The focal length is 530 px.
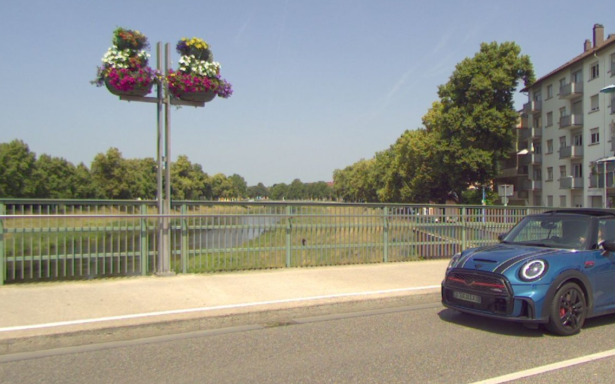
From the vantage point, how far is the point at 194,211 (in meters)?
9.71

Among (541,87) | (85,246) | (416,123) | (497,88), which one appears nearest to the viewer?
(85,246)

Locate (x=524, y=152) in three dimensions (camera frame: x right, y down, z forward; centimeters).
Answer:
(2475, -430, 5959)

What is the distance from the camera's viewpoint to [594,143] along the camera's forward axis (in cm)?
4583

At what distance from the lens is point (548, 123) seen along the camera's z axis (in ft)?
183

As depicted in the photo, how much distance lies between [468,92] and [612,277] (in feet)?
161

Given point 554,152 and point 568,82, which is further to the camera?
point 554,152

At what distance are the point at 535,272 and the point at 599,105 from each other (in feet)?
149

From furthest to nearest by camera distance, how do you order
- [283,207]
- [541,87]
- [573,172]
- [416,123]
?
[416,123] → [541,87] → [573,172] → [283,207]

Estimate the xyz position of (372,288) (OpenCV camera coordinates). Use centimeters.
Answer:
(102, 146, 836)

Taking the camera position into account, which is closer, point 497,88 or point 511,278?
point 511,278

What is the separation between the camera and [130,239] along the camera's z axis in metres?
9.33

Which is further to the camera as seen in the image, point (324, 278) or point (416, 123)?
point (416, 123)

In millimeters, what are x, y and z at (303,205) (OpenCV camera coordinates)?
(-59, 281, 11134)

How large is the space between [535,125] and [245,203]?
55.0 m

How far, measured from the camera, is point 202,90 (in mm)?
9675

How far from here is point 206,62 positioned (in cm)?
962

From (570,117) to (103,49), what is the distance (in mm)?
48594

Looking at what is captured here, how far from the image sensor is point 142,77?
8992 mm

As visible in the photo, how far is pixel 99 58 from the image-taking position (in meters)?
9.17

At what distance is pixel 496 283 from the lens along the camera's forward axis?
6.88 m

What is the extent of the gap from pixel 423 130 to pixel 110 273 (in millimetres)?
55152

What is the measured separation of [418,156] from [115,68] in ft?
180
